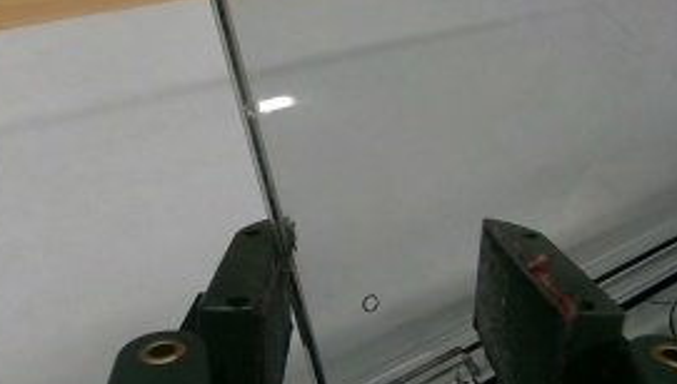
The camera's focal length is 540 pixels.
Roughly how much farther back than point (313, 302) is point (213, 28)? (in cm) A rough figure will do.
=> 14 centimeters.
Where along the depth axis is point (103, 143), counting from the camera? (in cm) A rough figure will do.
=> 19 centimeters.
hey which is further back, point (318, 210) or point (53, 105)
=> Point (53, 105).
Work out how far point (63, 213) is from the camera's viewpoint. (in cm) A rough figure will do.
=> 17 centimeters.
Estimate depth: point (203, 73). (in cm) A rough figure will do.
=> 22 centimeters.
